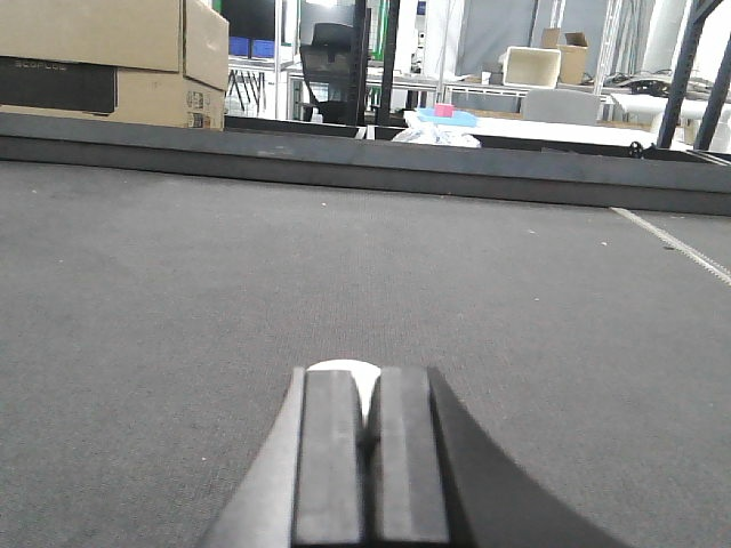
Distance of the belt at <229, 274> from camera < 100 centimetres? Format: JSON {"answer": true}
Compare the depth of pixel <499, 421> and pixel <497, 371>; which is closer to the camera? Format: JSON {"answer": "pixel <499, 421>"}
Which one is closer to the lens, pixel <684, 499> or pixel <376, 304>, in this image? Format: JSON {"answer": "pixel <684, 499>"}
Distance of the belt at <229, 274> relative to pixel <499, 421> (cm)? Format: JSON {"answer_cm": 32.4}
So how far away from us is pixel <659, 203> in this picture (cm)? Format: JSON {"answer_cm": 101.4}
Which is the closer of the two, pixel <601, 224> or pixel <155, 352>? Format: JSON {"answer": "pixel <155, 352>"}
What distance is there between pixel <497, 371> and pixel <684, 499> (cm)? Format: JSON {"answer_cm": 15.1}
